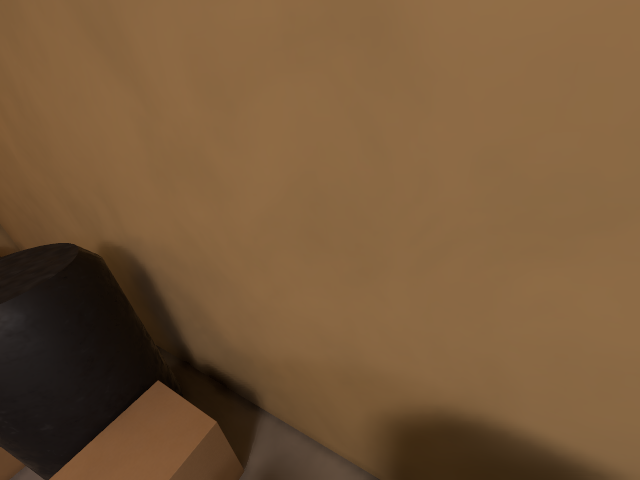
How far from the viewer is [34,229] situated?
7.054ft

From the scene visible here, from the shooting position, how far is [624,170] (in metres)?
0.345

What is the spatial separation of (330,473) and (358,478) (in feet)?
0.375

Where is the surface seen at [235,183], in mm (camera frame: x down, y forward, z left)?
(-141, 722, 211)

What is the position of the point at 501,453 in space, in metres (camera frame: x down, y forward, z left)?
(0.519, 0.701, -0.441)

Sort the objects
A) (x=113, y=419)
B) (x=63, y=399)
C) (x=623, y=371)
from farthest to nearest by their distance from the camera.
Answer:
1. (x=113, y=419)
2. (x=63, y=399)
3. (x=623, y=371)

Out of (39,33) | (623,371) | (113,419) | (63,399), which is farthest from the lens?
(113,419)

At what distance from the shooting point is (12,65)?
103.5 cm

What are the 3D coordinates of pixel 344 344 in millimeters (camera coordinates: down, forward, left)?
(296, 818, -69)

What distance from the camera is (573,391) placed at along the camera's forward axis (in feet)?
1.711

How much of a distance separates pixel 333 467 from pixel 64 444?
3.325 ft

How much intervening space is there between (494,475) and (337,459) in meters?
0.678

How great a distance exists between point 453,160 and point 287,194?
348 mm

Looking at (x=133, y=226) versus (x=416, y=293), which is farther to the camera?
(x=133, y=226)

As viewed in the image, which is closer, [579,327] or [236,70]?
[579,327]

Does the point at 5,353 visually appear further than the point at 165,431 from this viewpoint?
No

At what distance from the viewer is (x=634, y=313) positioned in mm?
412

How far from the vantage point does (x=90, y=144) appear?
3.352ft

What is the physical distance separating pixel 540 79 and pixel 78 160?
1461 mm

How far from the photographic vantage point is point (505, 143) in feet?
1.289

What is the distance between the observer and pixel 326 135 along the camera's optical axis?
20.73 inches

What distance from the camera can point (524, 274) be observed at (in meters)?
0.465

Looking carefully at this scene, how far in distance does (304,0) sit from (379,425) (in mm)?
1109
